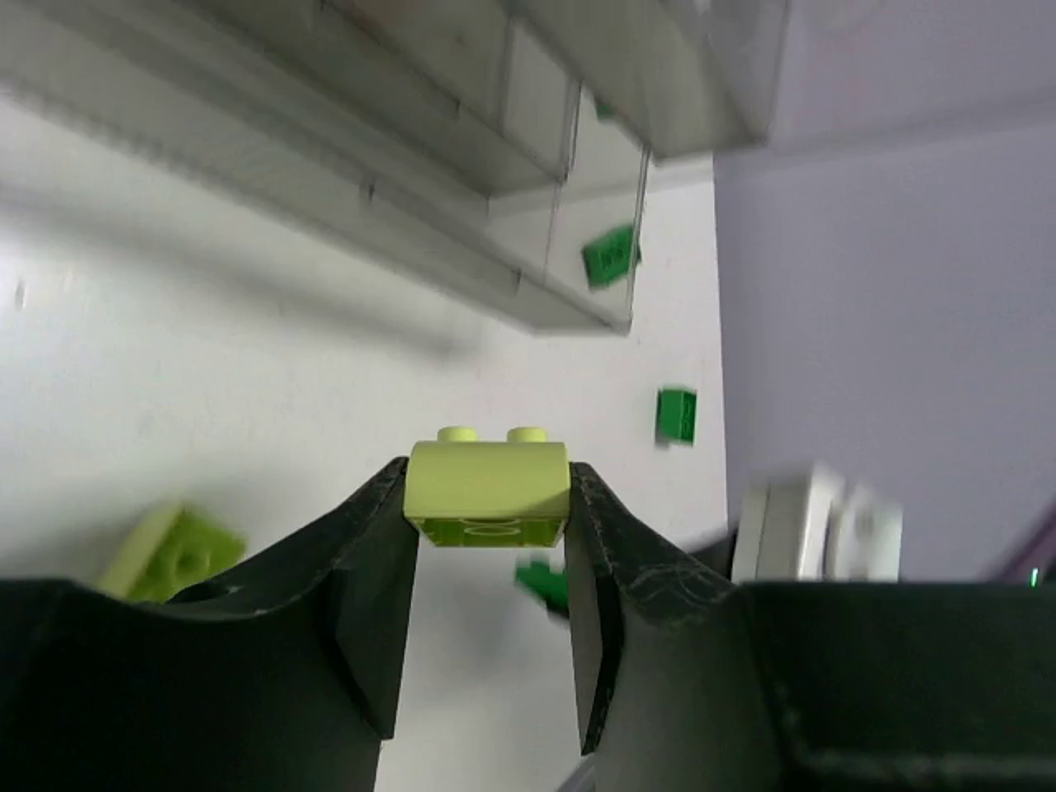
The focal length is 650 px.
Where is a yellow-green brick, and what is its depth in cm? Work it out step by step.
Location: (490, 482)
Edge pixels: (405, 488), (570, 488)
Size in pixels = 570 − 405 = 165 px
Physical size ≈ 3.2 cm
Depth = focal length × physical size ÷ size in pixels = 650 × 3.2 ÷ 165 = 12.6 cm
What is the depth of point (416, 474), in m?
0.128
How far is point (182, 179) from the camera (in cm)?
23.3
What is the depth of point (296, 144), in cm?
15.6
